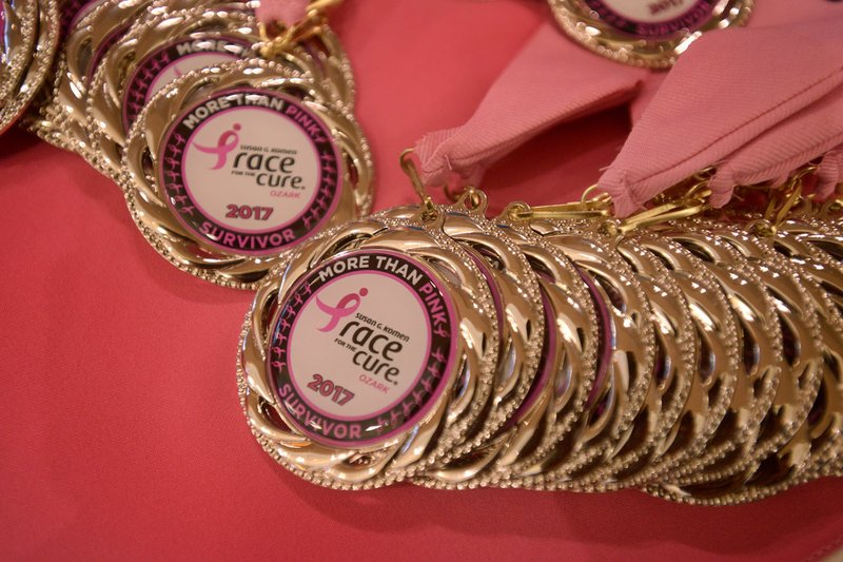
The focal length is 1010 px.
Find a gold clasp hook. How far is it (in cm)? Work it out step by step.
Position in the image: (564, 209)
Edge pixels: (505, 213), (610, 204)
Size in the image = √((610 - 505)² + (213 - 204)²) = 105 px
Real size ≈ 2.9 cm
Distance = focal length · real size / size in the image = 1010 · 2.9 / 105 = 27.9 cm
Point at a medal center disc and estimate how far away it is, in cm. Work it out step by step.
Position in the image: (363, 348)
Edge pixels: (310, 437), (415, 262)
Size in the image = √((415 - 310)² + (437 - 262)²) = 204 px
Real size ≈ 5.1 cm
Distance = focal length · real size / size in the image = 1010 · 5.1 / 204 = 25.2 cm
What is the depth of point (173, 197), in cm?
28.6
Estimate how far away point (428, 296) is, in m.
0.251
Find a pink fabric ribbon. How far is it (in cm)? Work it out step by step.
Position in the image: (527, 104)
Edge pixels: (422, 168), (609, 60)
Size in the image = √((609 - 422)² + (168 - 60)²) = 216 px
Real size ≈ 6.2 cm
Distance = focal length · real size / size in the image = 1010 · 6.2 / 216 = 29.0 cm
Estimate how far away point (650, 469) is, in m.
0.245
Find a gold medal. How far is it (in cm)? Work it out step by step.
Position in the image: (512, 338)
Edge pixels: (483, 195), (483, 484)
Size in the image = 484 - 195 = 289 px
Real size ≈ 7.1 cm
Distance = focal length · real size / size in the image = 1010 · 7.1 / 289 = 24.8 cm
